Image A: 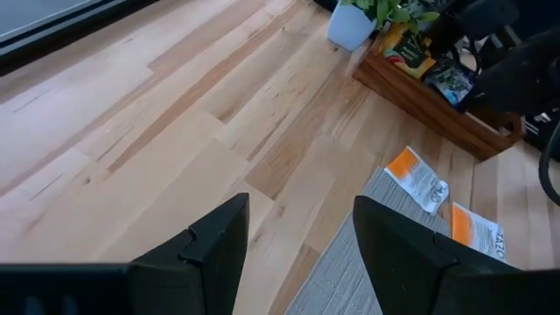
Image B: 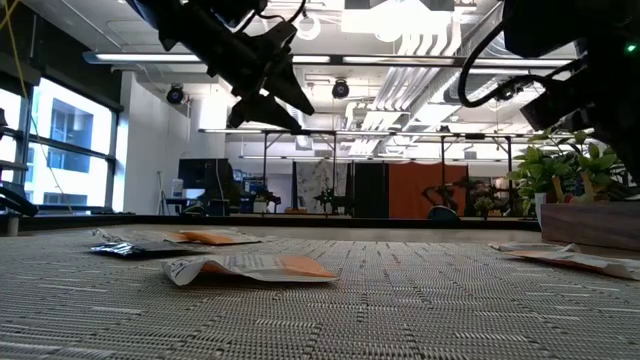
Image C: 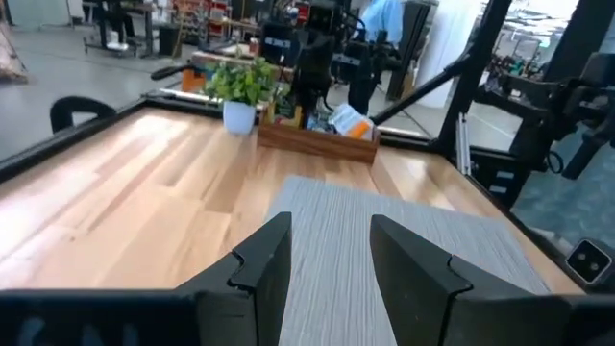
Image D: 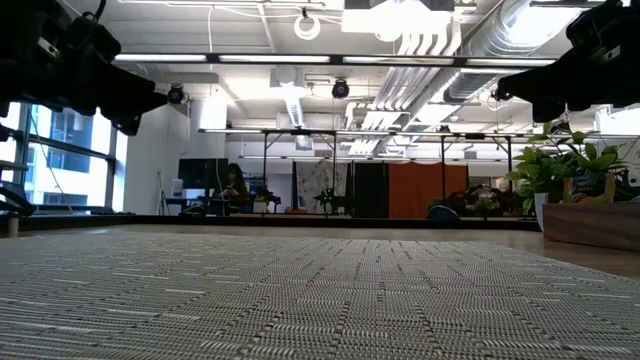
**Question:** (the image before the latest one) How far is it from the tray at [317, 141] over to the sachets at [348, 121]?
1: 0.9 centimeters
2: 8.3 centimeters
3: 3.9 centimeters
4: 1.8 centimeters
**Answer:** 2

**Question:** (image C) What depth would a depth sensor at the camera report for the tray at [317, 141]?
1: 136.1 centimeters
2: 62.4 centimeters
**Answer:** 2

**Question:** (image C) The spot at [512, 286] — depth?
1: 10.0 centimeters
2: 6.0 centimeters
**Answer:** 2

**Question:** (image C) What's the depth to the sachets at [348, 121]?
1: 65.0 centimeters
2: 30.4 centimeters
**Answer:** 1

